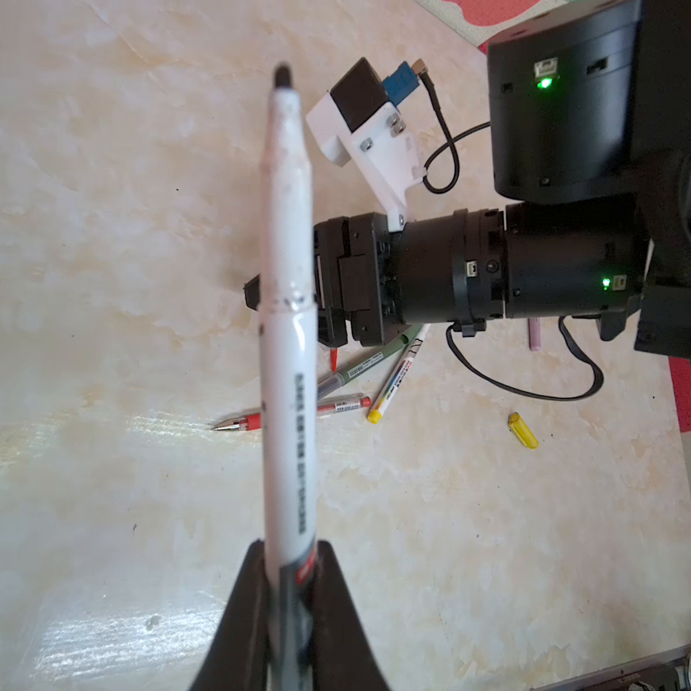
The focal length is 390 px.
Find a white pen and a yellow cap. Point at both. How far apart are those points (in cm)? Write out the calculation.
White pen: at (285, 359), depth ≈ 6.8 cm
Yellow cap: at (524, 432), depth ≈ 41.3 cm
Gap in the image plane ≈ 26.9 cm
Depth gap = 41.3 - 6.8 = 34.5 cm
Total distance = sqrt(gap in the image plane^2 + depth gap^2) = sqrt(26.9^2 + 34.5^2) = 43.7 cm
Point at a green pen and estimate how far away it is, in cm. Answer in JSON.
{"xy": [353, 371], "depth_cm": 32.4}
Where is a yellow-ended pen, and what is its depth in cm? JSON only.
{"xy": [393, 388], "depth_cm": 34.2}
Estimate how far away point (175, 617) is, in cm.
23.9
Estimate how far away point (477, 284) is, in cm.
19.6
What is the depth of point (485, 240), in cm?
19.4
